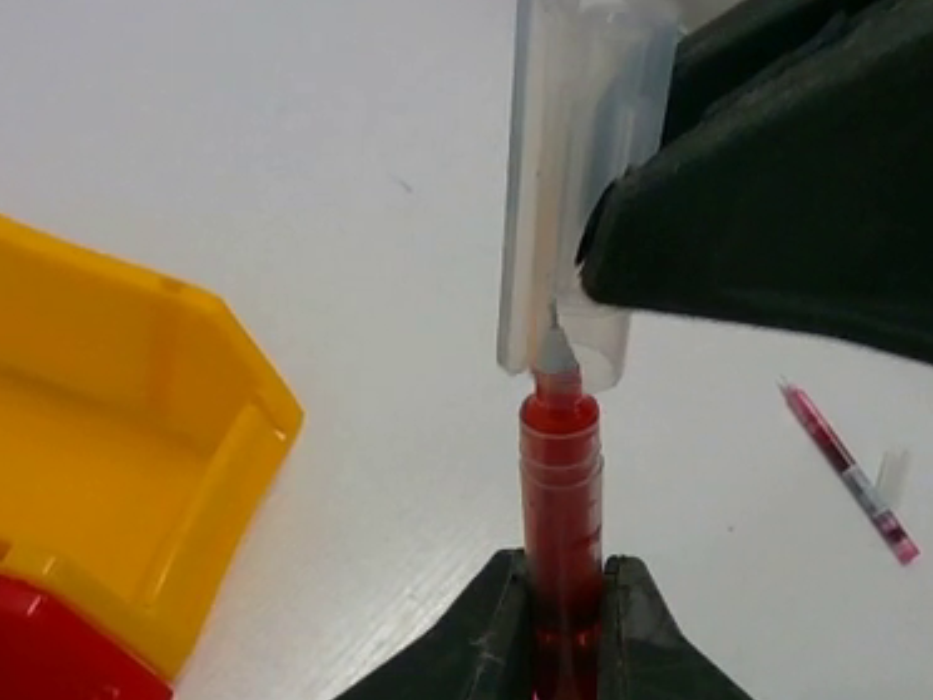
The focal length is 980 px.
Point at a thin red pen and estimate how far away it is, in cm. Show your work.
Pixel: (806, 410)
Edge pixels: (785, 382), (912, 559)
Size in the image = sqrt((912 - 785)^2 + (559 - 382)^2) = 218 px
True size ≈ 11.9 cm
Depth = focal length * true size / size in the image = 980 * 11.9 / 218 = 53.5 cm
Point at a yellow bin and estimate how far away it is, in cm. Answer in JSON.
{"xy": [26, 405], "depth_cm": 37.6}
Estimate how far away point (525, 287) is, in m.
0.10
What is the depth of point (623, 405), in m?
0.50
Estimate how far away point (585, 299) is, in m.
0.10
